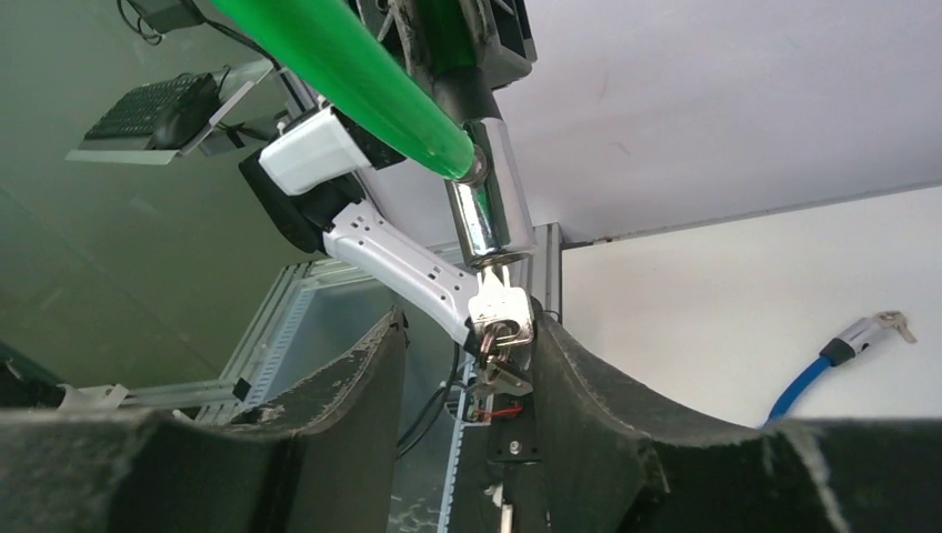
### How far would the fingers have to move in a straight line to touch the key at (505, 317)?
2.1 cm

